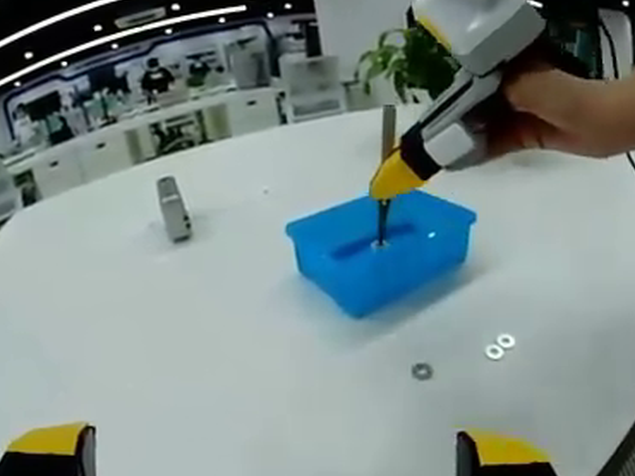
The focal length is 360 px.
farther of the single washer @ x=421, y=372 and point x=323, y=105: point x=323, y=105
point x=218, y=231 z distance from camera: 50cm
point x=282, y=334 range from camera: 31cm
